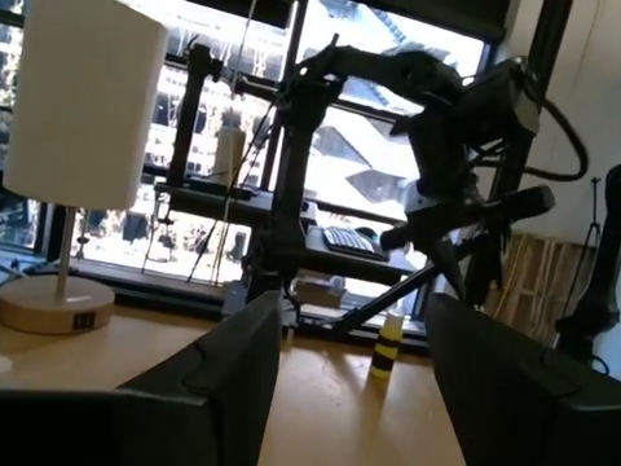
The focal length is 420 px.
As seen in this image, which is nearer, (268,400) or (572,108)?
(268,400)

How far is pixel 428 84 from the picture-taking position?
44.8cm

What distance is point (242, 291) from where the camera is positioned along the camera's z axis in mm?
757

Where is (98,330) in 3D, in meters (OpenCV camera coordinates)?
(-0.288, 0.133, 0.568)

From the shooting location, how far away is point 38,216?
2.674 metres

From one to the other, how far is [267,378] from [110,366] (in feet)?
1.568

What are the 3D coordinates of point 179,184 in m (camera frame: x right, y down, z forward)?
(-0.373, -0.138, 1.194)

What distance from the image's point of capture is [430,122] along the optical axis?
1.478 ft

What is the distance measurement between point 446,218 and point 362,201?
10.057 ft

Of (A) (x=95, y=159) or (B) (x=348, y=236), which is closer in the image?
(A) (x=95, y=159)

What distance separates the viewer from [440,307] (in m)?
0.096

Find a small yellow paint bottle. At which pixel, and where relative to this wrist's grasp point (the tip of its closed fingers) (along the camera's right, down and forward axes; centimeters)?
(387, 346), offset (10.3, 14.7, 50.5)

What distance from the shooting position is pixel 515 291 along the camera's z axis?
3509mm

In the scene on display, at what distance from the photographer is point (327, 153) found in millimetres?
3382

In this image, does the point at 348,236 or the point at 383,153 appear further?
the point at 383,153

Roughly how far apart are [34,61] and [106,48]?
0.266 feet

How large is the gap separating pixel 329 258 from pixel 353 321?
1.386 ft

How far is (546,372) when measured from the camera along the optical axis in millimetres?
64
